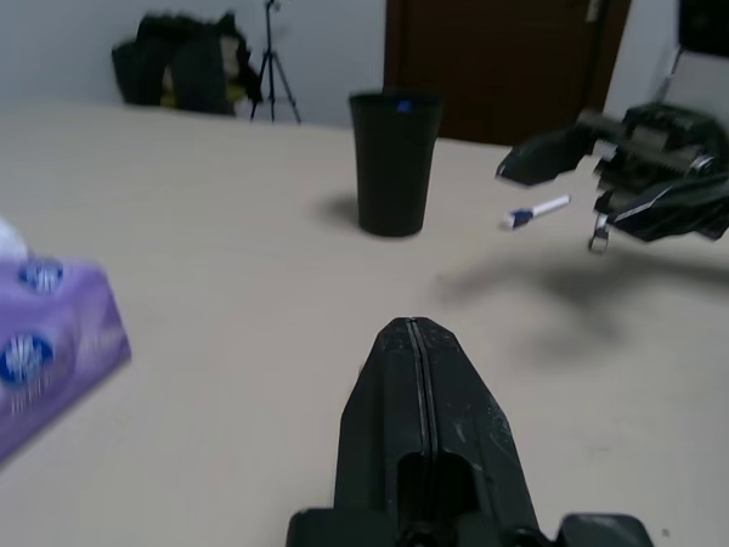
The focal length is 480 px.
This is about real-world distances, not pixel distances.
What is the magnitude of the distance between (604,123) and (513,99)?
6.913 ft

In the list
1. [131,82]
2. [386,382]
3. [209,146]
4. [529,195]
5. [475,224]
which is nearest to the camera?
[386,382]

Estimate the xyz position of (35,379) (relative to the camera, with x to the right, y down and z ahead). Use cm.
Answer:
(-15.6, 5.1, 22.5)

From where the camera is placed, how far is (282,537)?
192 mm

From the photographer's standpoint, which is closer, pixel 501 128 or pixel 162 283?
pixel 162 283

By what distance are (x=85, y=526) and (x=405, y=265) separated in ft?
0.884

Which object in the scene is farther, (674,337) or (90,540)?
(674,337)

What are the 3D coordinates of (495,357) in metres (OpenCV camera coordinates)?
(0.079, 0.051, 0.289)

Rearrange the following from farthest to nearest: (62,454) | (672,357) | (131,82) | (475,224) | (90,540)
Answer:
(131,82) → (475,224) → (672,357) → (62,454) → (90,540)

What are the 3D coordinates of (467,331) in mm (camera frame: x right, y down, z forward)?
(67, 38, 313)

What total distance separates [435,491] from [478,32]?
237.0 centimetres

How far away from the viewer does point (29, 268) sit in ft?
0.784

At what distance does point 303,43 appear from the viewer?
2395 mm

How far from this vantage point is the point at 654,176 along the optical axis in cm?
26.7

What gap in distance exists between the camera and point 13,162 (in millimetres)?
635

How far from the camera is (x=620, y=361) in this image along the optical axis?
0.285 metres

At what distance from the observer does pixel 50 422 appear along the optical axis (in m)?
0.239

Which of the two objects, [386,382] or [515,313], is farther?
[515,313]

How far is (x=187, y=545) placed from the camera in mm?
189

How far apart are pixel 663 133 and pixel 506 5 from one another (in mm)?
2117

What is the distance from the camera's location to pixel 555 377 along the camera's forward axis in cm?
27.4

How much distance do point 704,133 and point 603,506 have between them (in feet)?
0.644

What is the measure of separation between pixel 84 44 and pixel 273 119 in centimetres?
116.8
